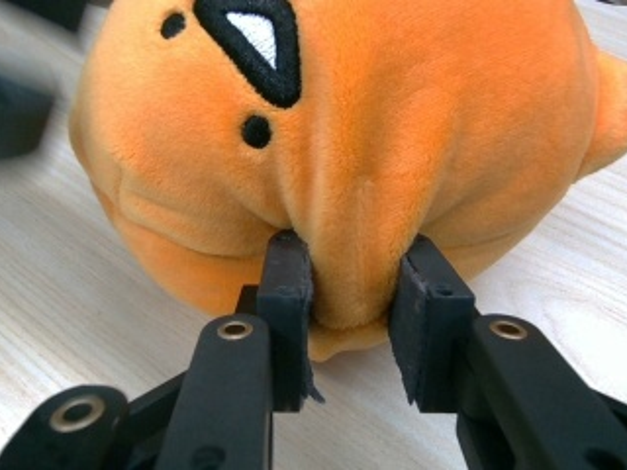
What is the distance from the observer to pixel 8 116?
0.079 meters

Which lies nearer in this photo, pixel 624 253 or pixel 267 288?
pixel 267 288

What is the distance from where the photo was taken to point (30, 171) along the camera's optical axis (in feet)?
0.587

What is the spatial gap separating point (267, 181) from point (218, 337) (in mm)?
29

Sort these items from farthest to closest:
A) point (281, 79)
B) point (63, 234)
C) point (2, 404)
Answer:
point (63, 234), point (2, 404), point (281, 79)

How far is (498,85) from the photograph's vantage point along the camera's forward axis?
71 millimetres

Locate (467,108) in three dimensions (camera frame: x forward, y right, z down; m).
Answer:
(0.077, 0.028, -0.023)

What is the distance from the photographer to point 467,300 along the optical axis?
0.232ft

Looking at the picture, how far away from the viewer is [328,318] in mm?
90

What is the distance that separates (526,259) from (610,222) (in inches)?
1.81

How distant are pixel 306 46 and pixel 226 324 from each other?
0.151 feet

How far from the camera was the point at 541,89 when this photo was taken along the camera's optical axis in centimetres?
7.3

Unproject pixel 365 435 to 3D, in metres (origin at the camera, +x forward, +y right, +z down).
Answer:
(0.130, 0.016, 0.061)

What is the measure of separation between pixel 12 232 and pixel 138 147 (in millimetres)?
124

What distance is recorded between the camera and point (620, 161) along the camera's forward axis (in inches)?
7.85

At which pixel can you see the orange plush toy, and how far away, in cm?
(355, 147), 7.1 cm

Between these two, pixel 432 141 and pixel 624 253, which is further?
pixel 624 253

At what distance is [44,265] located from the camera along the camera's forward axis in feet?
0.510
